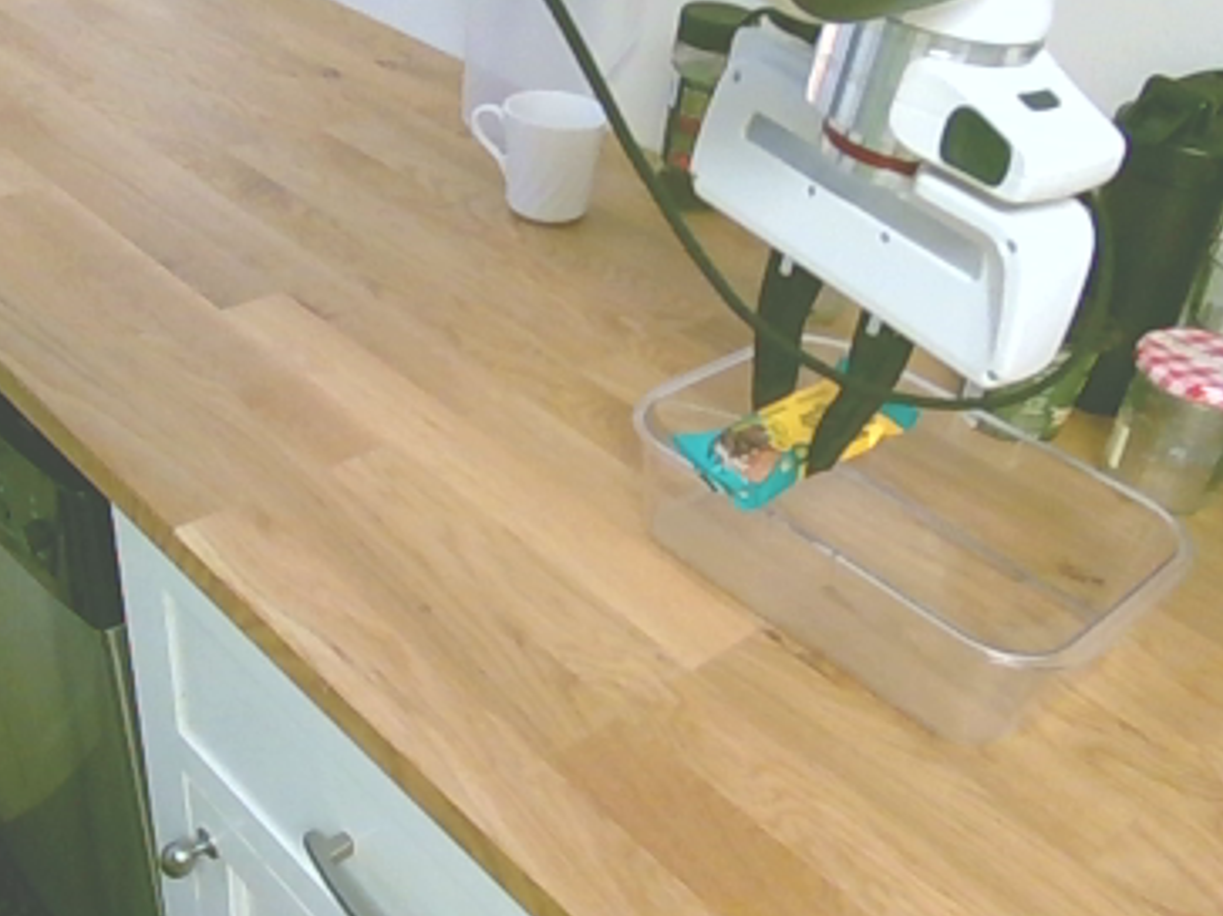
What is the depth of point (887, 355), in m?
0.593
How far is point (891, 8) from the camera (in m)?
0.450
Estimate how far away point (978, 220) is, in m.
0.521
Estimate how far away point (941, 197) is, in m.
0.528
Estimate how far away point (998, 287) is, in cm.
52.4
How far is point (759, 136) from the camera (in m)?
0.608
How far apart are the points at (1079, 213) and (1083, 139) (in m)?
0.029
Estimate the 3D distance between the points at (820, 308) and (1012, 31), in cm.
16.5
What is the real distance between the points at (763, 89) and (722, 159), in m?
0.042
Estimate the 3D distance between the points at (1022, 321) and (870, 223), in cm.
8.4
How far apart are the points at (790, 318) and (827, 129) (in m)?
0.097
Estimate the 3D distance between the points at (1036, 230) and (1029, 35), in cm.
8.0
